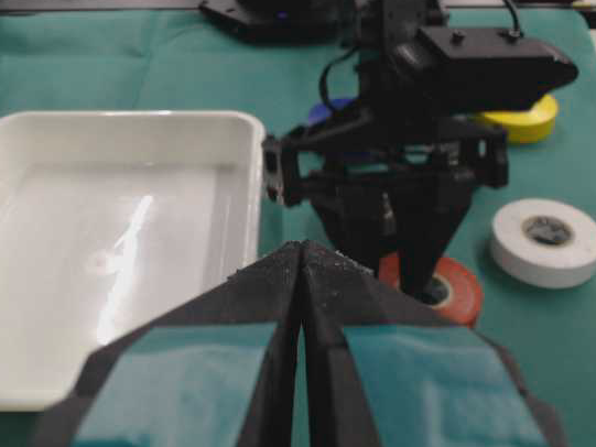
farther item, the spot at (52,322) vs the spot at (47,31)	the spot at (47,31)
which nearer the spot at (125,6) or the spot at (142,178)	the spot at (142,178)
the white case at pixel (105,252) depth	482 mm
